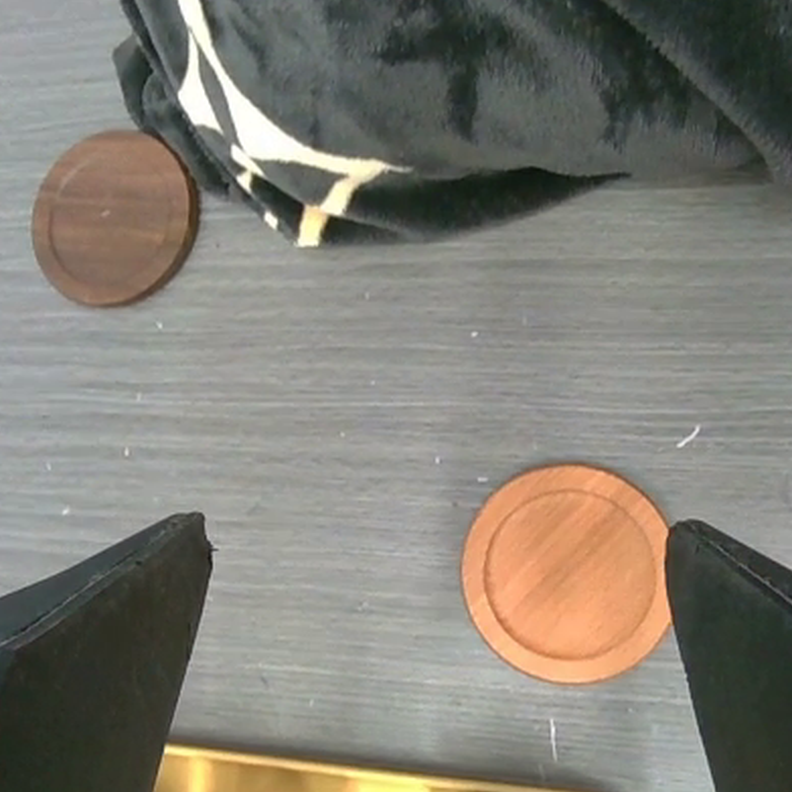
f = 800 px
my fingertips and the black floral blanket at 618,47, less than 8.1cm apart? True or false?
false
